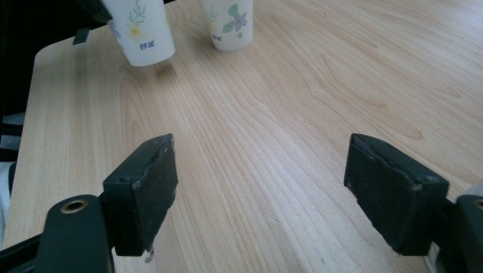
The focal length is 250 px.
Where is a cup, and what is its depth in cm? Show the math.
Location: (138, 24)
Edge pixels: (115, 35), (167, 22)
Apparent size = sqrt((167 - 115)^2 + (35 - 22)^2) = 54 px
Physical size: about 5.4 cm
Depth = focal length * physical size / apparent size = 250 * 5.4 / 54 = 25.0 cm
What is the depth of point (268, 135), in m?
0.229
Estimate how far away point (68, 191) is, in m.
0.223
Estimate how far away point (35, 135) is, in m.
0.275
